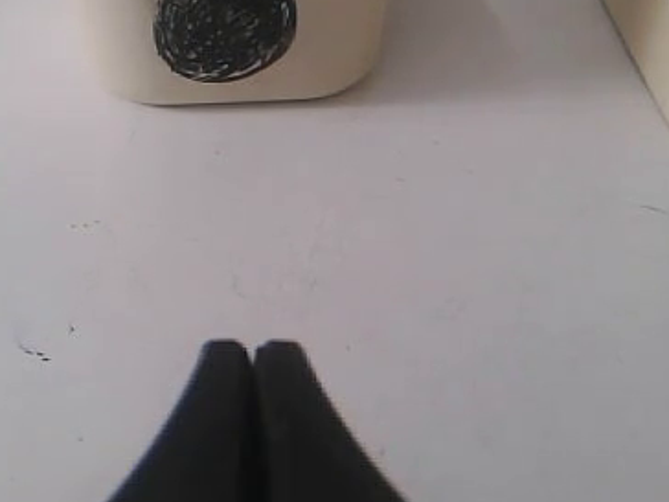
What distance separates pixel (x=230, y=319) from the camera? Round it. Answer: roughly 34 cm
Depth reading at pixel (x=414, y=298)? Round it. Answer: roughly 36 cm
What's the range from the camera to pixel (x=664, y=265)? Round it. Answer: roughly 38 cm
